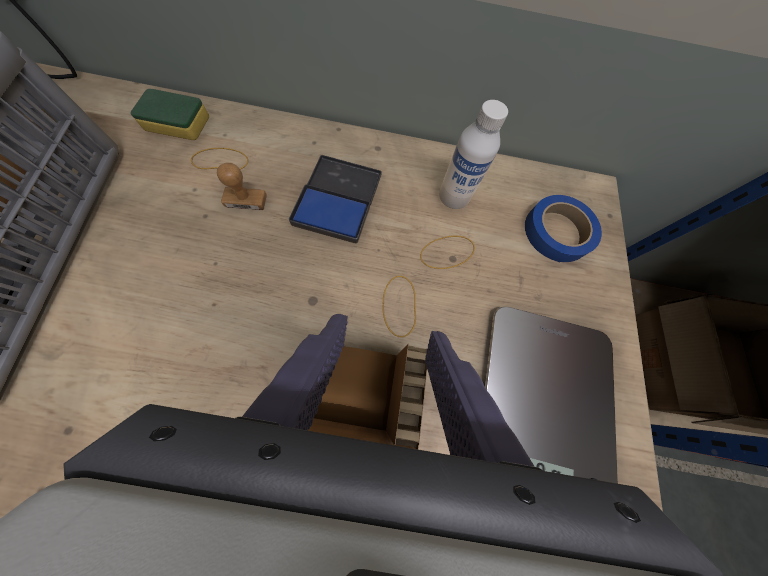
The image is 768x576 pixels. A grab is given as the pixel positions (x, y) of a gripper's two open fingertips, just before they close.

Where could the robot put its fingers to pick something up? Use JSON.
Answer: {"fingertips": [[216, 179], [257, 183]]}

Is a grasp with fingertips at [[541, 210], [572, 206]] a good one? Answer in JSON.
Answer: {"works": false, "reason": "too_narrow"}

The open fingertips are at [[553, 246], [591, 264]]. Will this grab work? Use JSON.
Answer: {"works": false, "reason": "finger_hits_object"}

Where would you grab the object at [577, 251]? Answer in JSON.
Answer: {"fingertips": [[570, 241], [590, 259]]}

